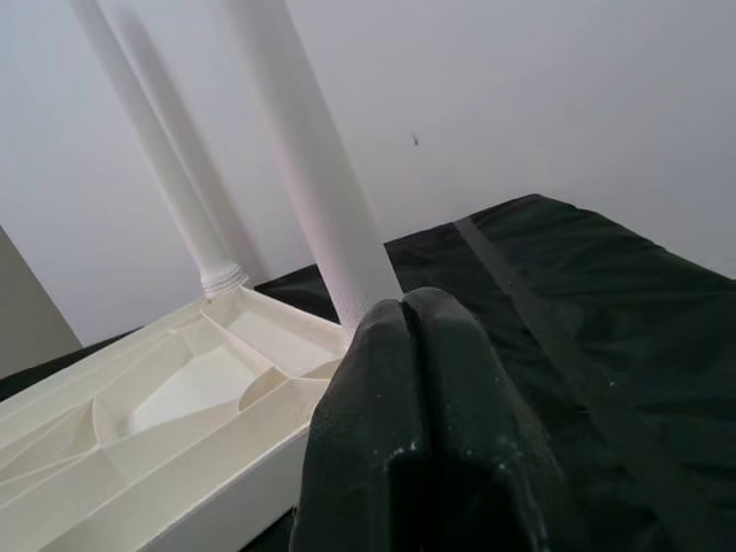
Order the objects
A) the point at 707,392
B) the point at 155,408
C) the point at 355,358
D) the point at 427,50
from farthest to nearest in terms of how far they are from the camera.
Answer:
1. the point at 427,50
2. the point at 155,408
3. the point at 707,392
4. the point at 355,358

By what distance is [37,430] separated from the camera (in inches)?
13.46

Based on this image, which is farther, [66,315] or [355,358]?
[66,315]

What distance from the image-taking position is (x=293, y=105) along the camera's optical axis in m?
0.217

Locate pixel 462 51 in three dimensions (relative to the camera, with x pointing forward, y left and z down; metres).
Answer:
(0.471, -0.096, -0.224)

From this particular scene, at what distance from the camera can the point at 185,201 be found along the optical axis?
1.552 feet

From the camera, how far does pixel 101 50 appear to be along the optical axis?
0.426 meters

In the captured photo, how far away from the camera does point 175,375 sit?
0.388 meters

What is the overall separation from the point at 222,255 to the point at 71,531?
0.336 meters

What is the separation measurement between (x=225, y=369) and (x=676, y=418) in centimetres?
29.9

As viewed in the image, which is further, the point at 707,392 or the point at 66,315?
the point at 66,315

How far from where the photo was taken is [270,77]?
21.4 centimetres

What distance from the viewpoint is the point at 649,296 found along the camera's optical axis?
0.262 m

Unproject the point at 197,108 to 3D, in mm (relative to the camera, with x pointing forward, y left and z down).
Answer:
(524, 194, -183)

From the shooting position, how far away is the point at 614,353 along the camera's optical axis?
227mm

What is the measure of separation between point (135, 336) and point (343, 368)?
0.380m

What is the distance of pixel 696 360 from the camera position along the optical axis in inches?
8.02

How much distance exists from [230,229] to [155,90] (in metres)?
0.173

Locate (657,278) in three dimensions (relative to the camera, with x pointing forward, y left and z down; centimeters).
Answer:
(27.8, -17.4, 0.5)

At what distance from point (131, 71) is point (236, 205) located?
0.172 meters

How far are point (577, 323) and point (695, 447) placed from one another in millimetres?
103

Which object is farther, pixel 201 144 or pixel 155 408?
pixel 201 144

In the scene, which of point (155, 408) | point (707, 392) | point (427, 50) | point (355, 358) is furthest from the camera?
point (427, 50)
